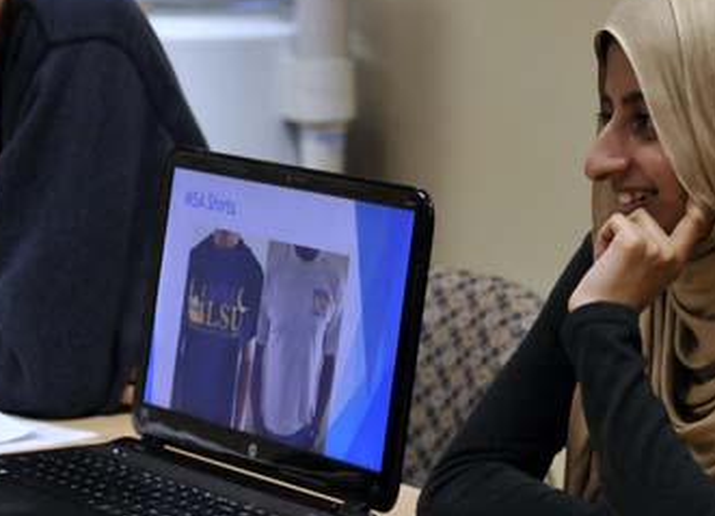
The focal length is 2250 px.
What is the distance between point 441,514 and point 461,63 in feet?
5.13

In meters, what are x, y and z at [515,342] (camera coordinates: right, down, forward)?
(0.18, 0.10, 2.55)

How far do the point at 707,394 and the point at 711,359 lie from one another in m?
0.03

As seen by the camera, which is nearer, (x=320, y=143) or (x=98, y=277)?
(x=98, y=277)

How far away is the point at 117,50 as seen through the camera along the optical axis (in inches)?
102

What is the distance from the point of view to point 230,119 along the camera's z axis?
3526 millimetres

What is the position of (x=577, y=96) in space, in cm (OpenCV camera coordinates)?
(32, -23, 325)

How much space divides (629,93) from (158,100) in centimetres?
85

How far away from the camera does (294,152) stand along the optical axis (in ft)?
11.8

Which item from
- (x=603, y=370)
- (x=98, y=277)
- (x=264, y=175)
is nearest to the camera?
(x=603, y=370)

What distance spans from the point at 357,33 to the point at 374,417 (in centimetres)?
172

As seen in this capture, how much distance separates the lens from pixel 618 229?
191 centimetres

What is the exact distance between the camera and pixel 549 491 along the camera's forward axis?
199 centimetres

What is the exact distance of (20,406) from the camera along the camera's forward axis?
8.37 feet

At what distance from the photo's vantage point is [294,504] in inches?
82.9

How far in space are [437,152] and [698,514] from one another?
1842 mm

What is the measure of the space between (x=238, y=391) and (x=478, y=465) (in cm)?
29

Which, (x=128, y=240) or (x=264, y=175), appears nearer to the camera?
(x=264, y=175)

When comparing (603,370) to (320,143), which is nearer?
(603,370)

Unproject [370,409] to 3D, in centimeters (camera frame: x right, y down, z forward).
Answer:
(1, 14, 206)

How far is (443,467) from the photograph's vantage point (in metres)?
2.06

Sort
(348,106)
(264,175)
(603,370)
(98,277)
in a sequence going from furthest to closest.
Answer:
(348,106)
(98,277)
(264,175)
(603,370)

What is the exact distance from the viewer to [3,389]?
2.55 m
